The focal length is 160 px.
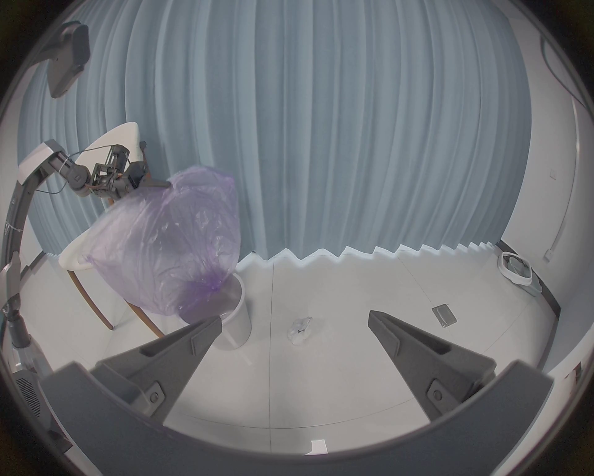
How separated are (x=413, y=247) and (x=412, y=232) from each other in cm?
11.8

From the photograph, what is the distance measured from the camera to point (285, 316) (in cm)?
61.7

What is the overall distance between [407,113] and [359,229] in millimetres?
601

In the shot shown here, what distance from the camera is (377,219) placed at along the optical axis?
76.5 centimetres

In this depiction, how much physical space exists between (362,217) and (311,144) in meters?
0.435

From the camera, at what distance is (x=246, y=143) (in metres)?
0.563

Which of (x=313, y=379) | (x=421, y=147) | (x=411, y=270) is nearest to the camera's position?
(x=313, y=379)

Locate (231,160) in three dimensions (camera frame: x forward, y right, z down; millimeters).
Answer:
(619, -272, -336)

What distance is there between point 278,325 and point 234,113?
871 millimetres

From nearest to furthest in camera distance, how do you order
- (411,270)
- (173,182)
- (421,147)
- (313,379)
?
(173,182) < (313,379) < (421,147) < (411,270)

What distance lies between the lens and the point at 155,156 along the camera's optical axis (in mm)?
517

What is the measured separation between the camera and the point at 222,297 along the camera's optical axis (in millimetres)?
585

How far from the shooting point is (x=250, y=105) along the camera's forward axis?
0.461 metres

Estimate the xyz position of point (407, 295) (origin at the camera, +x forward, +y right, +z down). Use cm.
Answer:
(64.6, 54.0, 26.9)

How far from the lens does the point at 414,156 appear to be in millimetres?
577

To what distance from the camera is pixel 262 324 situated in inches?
23.22

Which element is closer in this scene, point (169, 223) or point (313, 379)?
point (169, 223)

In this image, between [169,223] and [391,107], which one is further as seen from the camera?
[391,107]

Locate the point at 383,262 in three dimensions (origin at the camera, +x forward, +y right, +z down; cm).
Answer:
(83.4, 50.1, 13.0)

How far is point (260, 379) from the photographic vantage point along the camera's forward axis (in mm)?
416

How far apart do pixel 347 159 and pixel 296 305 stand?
0.654 m

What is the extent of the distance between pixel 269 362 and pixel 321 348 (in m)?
0.189

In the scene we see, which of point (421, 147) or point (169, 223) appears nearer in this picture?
point (169, 223)
